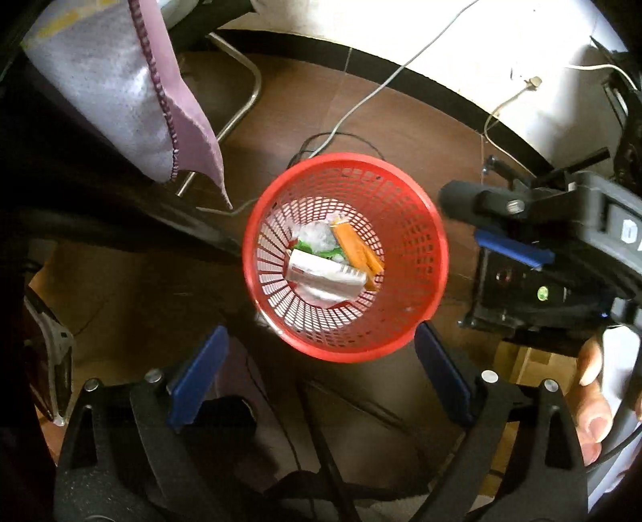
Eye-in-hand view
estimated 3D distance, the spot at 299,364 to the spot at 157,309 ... 43.9 cm
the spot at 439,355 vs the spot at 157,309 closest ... the spot at 439,355
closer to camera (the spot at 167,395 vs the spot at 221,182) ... the spot at 167,395
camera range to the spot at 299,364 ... 63.1 cm
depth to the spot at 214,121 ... 65.5 cm
